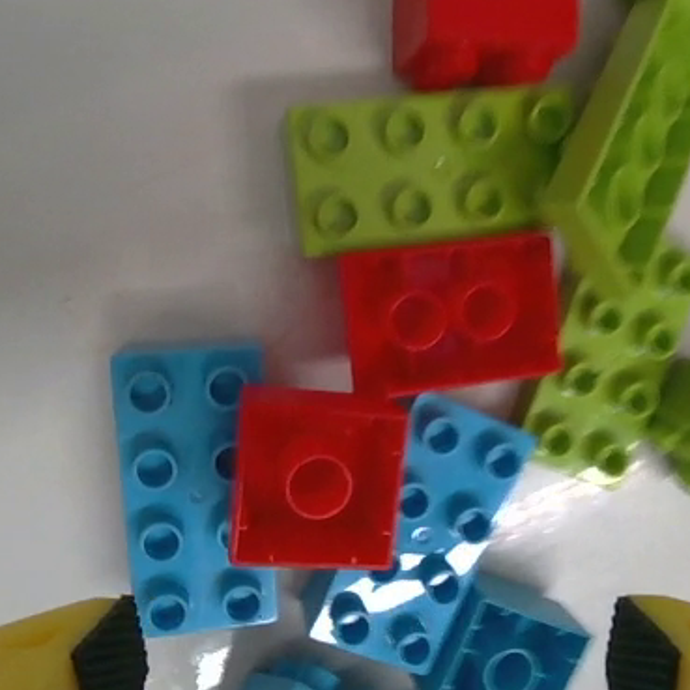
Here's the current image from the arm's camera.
> To put a marker next to the blue bricks on the side farthest from the red brick at column 318, row 474, should it go on the right or left of the blue bricks in the photo?
Options: left | right
right
> Is the red brick at column 318, row 474 the wrong answer to 'which is more to the right in this image, the red brick at column 318, row 474 or the blue bricks?'
Options: no | yes
yes
> Turn the image a quarter turn counterclockwise. Which of the red brick at column 318, row 474 or the blue bricks would then be further right?
Options: the blue bricks | the red brick
the blue bricks
> If the photo were flipped upside down, which of the red brick at column 318, row 474 or the blue bricks would end up nearer the top edge?
Options: the red brick | the blue bricks
the blue bricks
